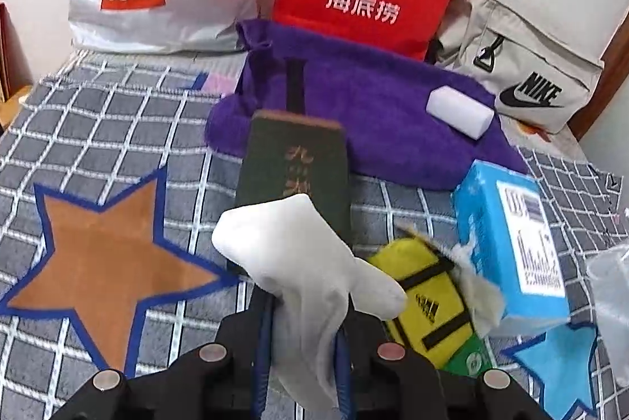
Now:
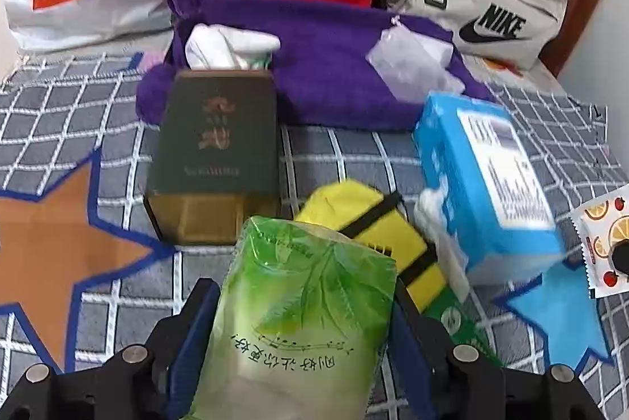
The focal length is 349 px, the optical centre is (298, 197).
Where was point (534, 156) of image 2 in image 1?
[553, 224]
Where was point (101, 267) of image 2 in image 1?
[165, 287]
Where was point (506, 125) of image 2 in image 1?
[536, 198]
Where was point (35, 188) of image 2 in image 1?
[97, 196]
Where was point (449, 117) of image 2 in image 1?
[490, 187]
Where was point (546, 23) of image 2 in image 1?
[579, 93]
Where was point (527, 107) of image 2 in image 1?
[552, 173]
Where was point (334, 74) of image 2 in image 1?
[388, 126]
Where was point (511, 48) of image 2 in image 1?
[544, 114]
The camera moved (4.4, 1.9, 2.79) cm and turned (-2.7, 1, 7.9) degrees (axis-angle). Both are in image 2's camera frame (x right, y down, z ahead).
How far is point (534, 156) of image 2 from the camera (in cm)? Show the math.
Same point in image 1: (553, 224)
Lens distortion: too large to triangulate
Depth ≈ 33.0 cm
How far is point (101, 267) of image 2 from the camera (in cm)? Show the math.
Same point in image 1: (165, 287)
Lens distortion: too large to triangulate
Depth ≈ 20.7 cm
